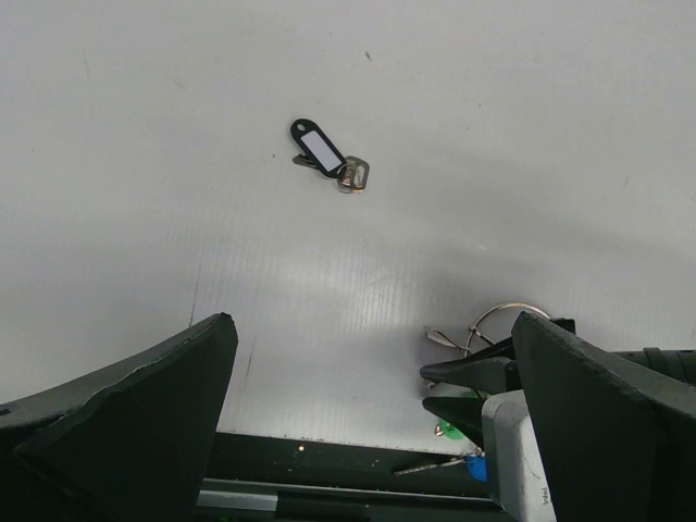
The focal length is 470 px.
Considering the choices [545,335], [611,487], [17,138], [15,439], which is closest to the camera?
[15,439]

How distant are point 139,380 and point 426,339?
259mm

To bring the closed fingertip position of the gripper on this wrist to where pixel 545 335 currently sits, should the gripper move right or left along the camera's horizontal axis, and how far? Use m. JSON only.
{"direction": "right", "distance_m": 0.042}

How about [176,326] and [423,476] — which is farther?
[423,476]

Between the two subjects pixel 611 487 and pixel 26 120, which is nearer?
pixel 611 487

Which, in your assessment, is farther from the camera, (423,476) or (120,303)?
(423,476)

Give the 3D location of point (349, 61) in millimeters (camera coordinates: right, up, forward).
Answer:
(2, 142, 338)

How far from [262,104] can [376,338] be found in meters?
0.178

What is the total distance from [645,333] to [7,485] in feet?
1.346

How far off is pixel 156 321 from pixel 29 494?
0.836ft

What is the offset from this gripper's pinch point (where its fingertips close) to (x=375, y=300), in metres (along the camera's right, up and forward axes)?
(0.010, -0.008, 0.180)

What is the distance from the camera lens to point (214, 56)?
0.324 metres

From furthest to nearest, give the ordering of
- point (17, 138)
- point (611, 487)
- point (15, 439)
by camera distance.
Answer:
point (17, 138) > point (611, 487) > point (15, 439)

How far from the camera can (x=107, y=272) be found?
1.001 feet

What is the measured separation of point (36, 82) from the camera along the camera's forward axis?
1.007 feet

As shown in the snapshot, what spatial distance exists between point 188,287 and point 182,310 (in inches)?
0.59

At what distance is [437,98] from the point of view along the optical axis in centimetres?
34.6

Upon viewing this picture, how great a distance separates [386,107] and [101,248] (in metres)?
0.211

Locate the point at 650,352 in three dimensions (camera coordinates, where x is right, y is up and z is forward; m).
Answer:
(0.152, -0.046, 0.225)

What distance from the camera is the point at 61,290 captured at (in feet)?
0.986

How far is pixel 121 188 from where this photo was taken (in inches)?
12.19

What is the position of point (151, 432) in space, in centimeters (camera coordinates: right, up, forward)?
(-3.9, -3.4, 9.7)

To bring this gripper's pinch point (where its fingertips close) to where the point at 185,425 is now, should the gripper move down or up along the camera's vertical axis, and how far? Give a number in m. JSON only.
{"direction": "down", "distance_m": 0.019}

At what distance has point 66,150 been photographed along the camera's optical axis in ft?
1.006

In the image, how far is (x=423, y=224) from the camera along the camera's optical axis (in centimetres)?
33.8

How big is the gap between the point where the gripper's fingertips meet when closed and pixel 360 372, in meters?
0.184

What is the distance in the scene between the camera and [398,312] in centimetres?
33.1
